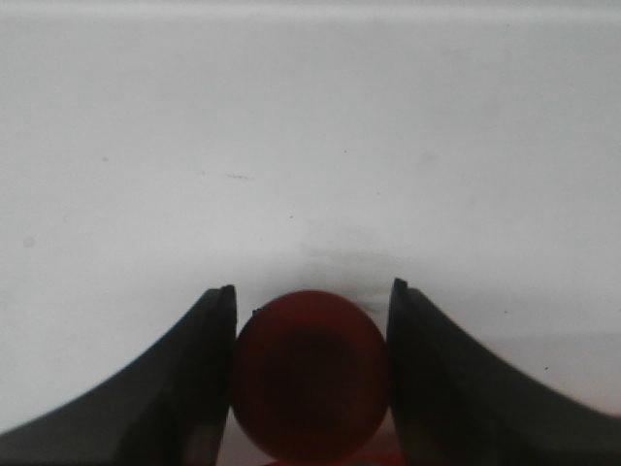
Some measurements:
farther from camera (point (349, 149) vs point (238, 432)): point (349, 149)
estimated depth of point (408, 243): 184 millimetres
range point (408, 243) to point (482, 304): 35 millimetres
